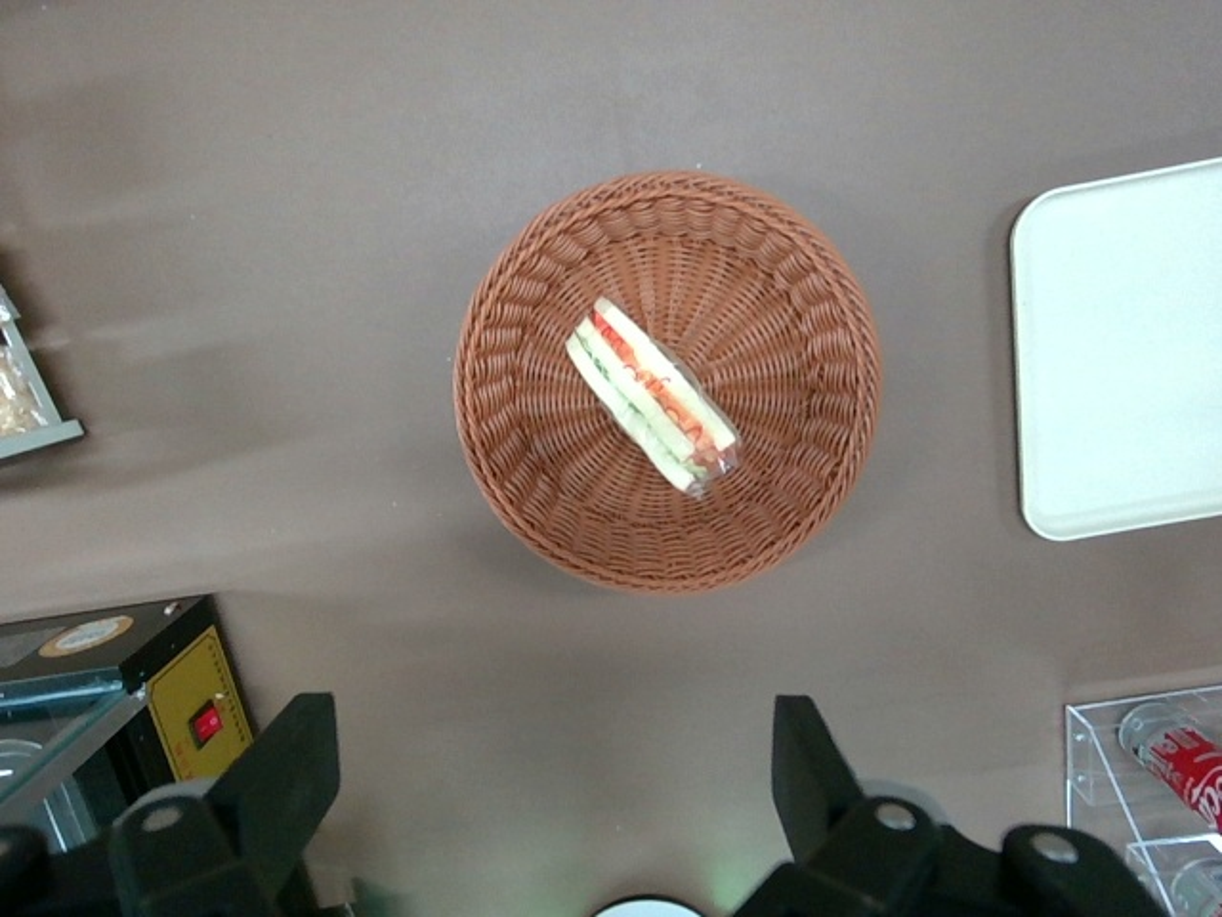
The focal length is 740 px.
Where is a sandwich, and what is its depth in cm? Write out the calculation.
Pixel: (648, 394)
Edge pixels: (619, 424), (680, 369)
Apparent span = √((680 - 619)² + (424 - 369)²) = 82 px
True span ≈ 5.2 cm
Depth = focal length · true span / apparent span = 740 · 5.2 / 82 = 46.9 cm
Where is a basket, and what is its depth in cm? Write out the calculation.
Pixel: (510, 440)
Edge pixels: (453, 382), (879, 382)
Apparent span = 879 - 453 = 426 px
True span ≈ 29.1 cm
Depth = focal length · true span / apparent span = 740 · 29.1 / 426 = 50.5 cm
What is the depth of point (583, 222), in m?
0.487
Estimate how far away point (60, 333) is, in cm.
55.8
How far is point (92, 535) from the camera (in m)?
0.602
